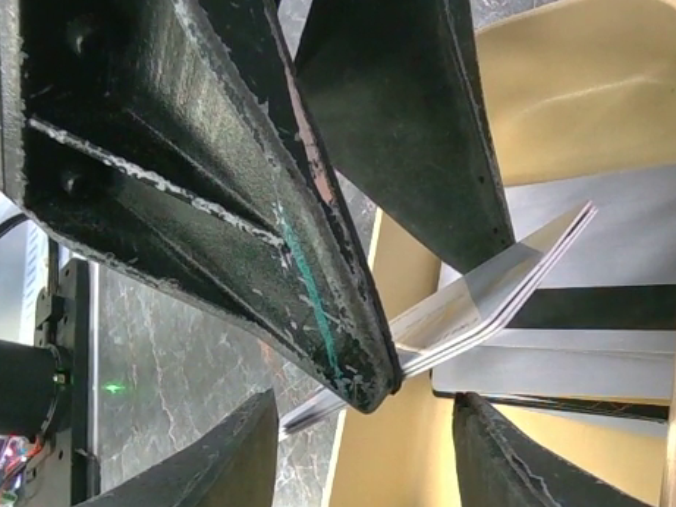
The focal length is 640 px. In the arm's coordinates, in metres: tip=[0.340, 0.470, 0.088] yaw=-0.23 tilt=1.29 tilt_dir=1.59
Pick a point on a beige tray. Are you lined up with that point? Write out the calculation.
Beige tray: at (609, 90)
Where the gripper would land, going straight down: (516, 440)
Gap right in the image ≈ 0.046 m
Gap up in the image ≈ 0.107 m
Image right, in the arm's axes = (cos(yaw), sin(yaw)) = (cos(-0.23), sin(-0.23)) = (0.974, -0.228)
Image up, in the arm's axes = (-sin(yaw), cos(yaw)) = (0.228, 0.974)
Move = gap right · image right + gap up · image up = 0.046 · (0.974, -0.228) + 0.107 · (0.228, 0.974) = (0.069, 0.094) m
New position = tip + move = (0.340, 0.470) + (0.069, 0.094) = (0.409, 0.564) m
Distance to move = √(0.069² + 0.094²) = 0.117 m
Lined up (within 0.02 m)? 0.117 ≥ 0.02, so no
